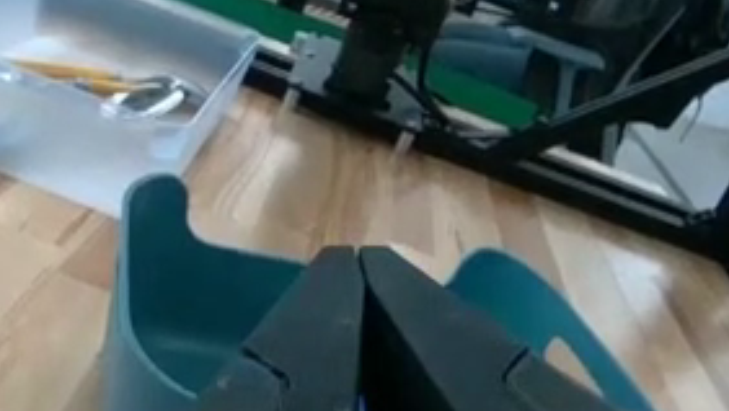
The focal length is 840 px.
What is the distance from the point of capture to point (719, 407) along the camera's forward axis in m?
0.549

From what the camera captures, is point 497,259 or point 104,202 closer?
point 497,259

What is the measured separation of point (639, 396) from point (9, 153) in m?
0.345

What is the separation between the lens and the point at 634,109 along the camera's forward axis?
0.750 meters

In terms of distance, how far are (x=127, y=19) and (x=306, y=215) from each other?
0.279 meters

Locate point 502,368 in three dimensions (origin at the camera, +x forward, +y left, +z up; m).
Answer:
(0.074, -0.012, -0.014)

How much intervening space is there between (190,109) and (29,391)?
0.342 m

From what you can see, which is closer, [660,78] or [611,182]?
[660,78]

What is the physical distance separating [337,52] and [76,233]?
424 mm

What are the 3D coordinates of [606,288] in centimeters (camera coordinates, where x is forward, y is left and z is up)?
(64.8, -17.8, -6.0)

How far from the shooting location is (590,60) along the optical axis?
188.6 centimetres

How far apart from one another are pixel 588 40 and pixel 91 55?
1430 mm

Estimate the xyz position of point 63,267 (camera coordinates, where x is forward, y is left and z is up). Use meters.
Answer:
(0.408, 0.150, -0.031)

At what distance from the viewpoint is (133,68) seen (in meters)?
0.687

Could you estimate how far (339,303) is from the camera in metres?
0.087

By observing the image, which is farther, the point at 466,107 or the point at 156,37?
the point at 466,107

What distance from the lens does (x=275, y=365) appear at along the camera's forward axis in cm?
7.3

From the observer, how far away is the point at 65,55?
0.659 metres

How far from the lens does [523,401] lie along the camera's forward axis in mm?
68

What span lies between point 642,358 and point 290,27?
121.8 centimetres

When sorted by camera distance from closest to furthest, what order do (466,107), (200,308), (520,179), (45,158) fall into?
(200,308)
(45,158)
(520,179)
(466,107)

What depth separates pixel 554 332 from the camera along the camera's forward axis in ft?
1.308

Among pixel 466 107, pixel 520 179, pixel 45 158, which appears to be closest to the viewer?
pixel 45 158
